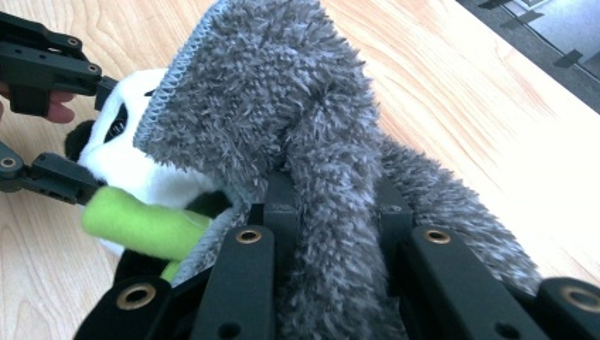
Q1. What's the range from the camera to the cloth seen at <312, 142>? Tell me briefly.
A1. About 90 mm.

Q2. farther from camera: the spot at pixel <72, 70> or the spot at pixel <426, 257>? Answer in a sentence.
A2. The spot at pixel <72, 70> is the farther one.

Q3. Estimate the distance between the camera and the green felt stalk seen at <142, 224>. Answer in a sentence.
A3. The depth is 99 mm.

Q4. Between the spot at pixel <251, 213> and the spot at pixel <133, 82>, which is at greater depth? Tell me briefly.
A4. Looks like the spot at pixel <133, 82>.

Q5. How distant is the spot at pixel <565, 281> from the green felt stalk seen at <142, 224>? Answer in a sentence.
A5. I'd say 111 mm.

